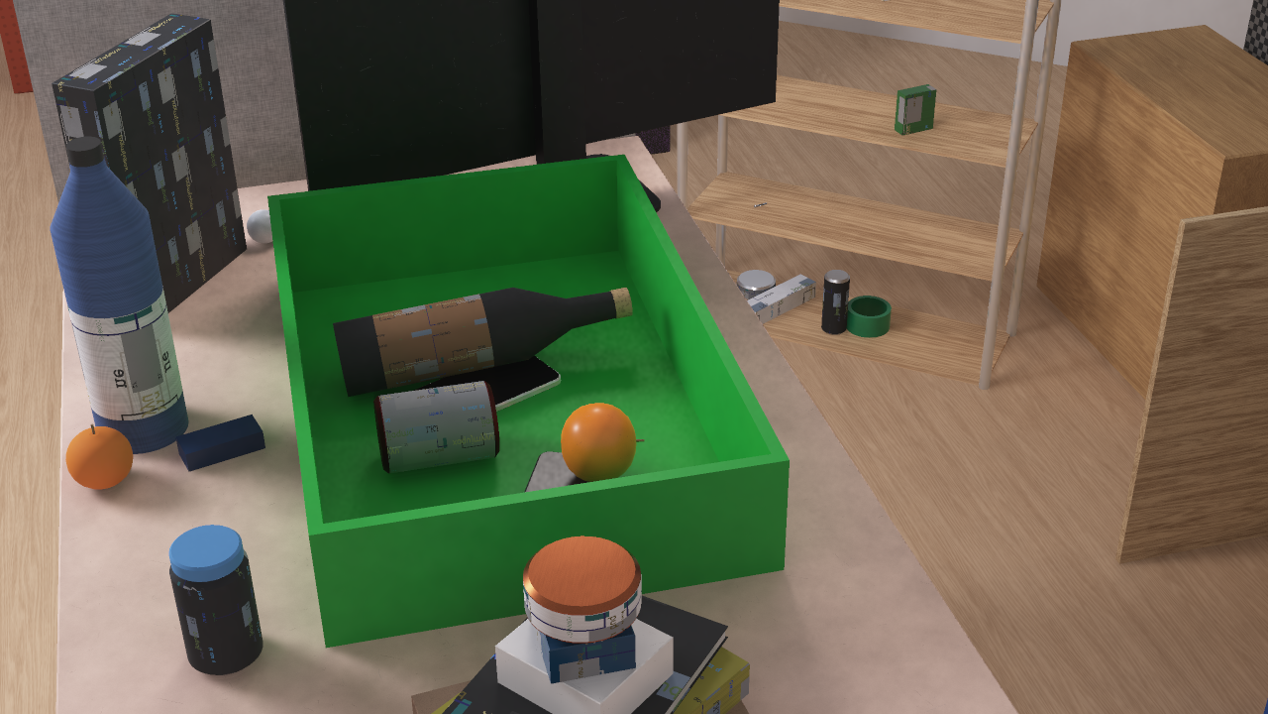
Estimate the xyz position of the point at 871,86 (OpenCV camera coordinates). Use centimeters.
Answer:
(65.7, -74.7, 458.0)

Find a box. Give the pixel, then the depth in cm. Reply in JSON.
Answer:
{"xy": [164, 143], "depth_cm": 176.1}

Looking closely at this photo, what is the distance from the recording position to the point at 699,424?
1635 mm

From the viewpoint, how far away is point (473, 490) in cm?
155.0

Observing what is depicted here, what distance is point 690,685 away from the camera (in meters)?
1.255

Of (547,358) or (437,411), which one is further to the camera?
(547,358)

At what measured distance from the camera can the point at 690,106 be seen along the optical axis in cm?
205.2

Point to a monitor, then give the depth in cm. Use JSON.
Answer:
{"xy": [512, 78], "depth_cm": 192.1}

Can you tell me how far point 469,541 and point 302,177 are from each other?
0.937m

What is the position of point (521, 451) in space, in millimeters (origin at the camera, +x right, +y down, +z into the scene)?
(-109, 92, 1600)

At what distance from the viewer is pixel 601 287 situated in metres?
1.860

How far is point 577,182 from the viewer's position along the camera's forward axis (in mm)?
1870

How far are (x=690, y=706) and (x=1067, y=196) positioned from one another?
96.81 inches

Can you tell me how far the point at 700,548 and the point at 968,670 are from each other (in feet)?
0.800

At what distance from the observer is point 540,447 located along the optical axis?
5.268 feet

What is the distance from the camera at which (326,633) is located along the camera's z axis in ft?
4.492

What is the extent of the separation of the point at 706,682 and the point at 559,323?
528 millimetres

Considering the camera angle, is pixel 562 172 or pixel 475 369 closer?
pixel 475 369

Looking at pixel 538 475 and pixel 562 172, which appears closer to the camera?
pixel 538 475
